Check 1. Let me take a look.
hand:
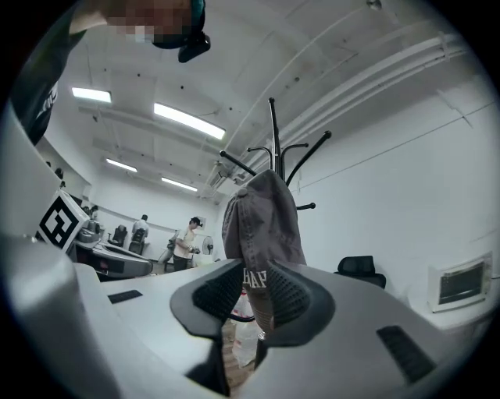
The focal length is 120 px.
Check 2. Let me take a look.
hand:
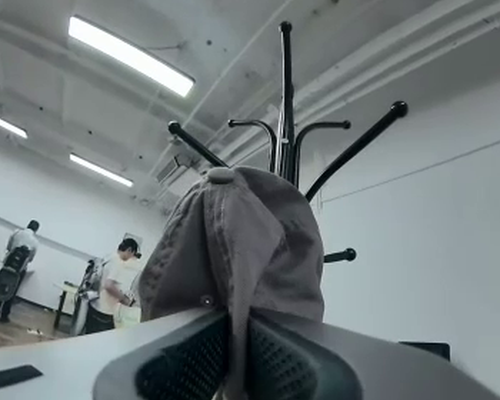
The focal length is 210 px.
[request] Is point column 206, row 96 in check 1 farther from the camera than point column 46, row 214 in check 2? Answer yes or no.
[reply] no
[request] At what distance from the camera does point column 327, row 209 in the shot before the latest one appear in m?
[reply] around 1.48 meters
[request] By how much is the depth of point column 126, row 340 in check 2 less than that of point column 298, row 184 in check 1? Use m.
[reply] 2.00 meters
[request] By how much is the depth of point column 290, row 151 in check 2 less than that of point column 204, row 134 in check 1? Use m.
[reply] 2.50 meters
